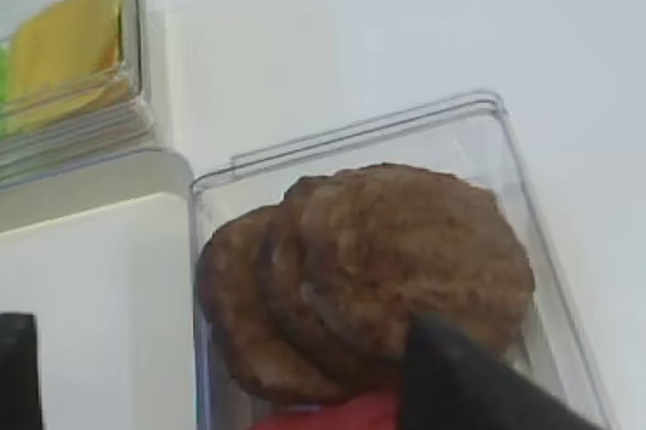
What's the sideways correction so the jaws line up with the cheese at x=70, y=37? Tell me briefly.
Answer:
Approximately 8.1 centimetres left.
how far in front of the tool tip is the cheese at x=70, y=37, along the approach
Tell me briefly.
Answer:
36.4 centimetres ahead.
